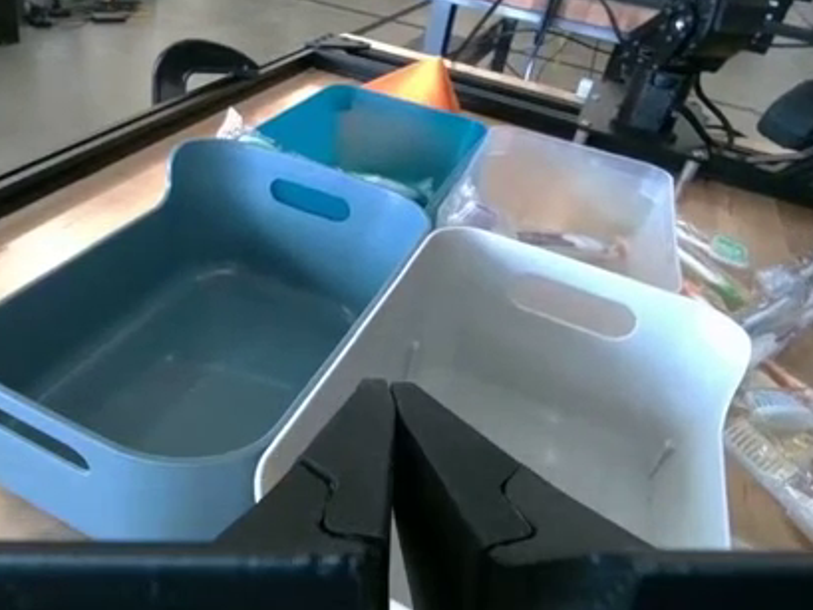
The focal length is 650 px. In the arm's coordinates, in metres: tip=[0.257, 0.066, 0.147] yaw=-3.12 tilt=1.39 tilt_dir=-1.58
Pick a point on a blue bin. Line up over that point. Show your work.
Blue bin: at (122, 380)
Spot straight below the gripper: below the picture
Offset right in the picture ~ -0.089 m
Offset up in the picture ~ 0.159 m
Picture right, in the arm's axes = (cos(yaw), sin(yaw)) = (cos(-3.12), sin(-3.12)) = (-1.000, -0.022)
Picture up, in the arm's axes = (-sin(yaw), cos(yaw)) = (0.022, -1.000)
Move = offset right * picture right + offset up * picture up = -0.089 * (-1.000, -0.022) + 0.159 * (0.022, -1.000) = (0.092, -0.157) m
Goal = tip + move = (0.257, 0.066) + (0.092, -0.157) = (0.349, -0.091) m
Distance to move = sqrt(0.092**2 + (-0.157)**2) = 0.182 m
Lined up to begin with (within 0.02 m)? 0.182 >= 0.02, so no
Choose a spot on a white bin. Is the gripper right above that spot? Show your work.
White bin: at (543, 183)
Spot straight below the gripper: below the picture
Offset right in the picture ~ 0.165 m
Offset up in the picture ~ 0.384 m
Picture right, in the arm's axes = (cos(yaw), sin(yaw)) = (cos(-3.12), sin(-3.12)) = (-1.000, -0.022)
Picture up, in the arm's axes = (-sin(yaw), cos(yaw)) = (0.022, -1.000)
Move = offset right * picture right + offset up * picture up = 0.165 * (-1.000, -0.022) + 0.384 * (0.022, -1.000) = (-0.157, -0.388) m
Goal = tip + move = (0.257, 0.066) + (-0.157, -0.388) = (0.100, -0.322) m
Distance to move = sqrt((-0.157)**2 + (-0.388)**2) = 0.419 m
Lined up (within 0.02 m)? 0.419 >= 0.02, so no
